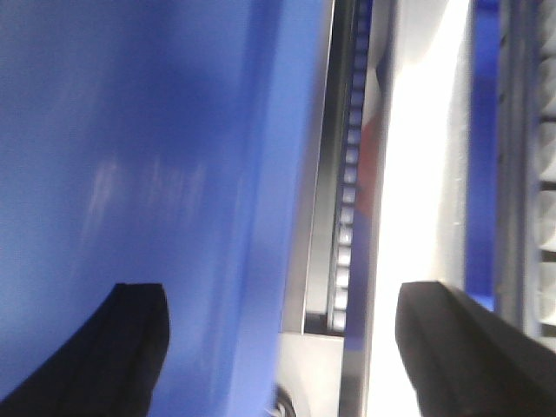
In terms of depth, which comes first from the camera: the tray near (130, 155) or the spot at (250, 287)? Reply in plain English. That would be the spot at (250, 287).
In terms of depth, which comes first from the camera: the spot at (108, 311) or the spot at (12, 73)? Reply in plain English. That would be the spot at (108, 311).
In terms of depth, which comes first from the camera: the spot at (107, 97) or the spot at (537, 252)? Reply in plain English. That would be the spot at (537, 252).
